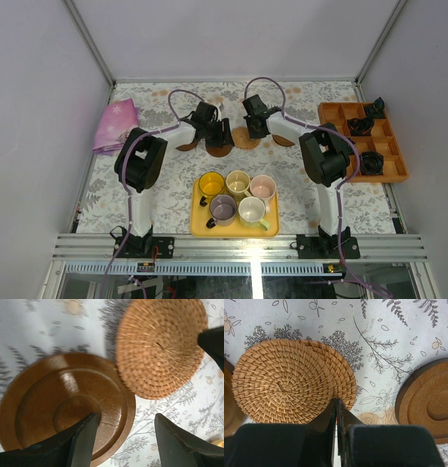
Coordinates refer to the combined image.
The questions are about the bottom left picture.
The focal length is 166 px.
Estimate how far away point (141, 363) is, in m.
0.145
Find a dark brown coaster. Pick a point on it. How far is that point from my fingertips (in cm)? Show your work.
Where the fingertips would meet: at (125, 415), depth ≈ 14.9 cm
Dark brown coaster: at (65, 405), depth ≈ 13.1 cm
Forward = object depth - fingertip depth = 13.1 - 14.9 = -1.8 cm
Right of the fingertips ≈ -4.8 cm
Down from the fingertips ≈ -1.0 cm
Total distance = √(forward² + right² + down²) = √((-1.8)² + (-4.8)² + (-1.0)²) = 5.2 cm
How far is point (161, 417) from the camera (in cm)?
12.6
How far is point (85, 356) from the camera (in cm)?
12.5
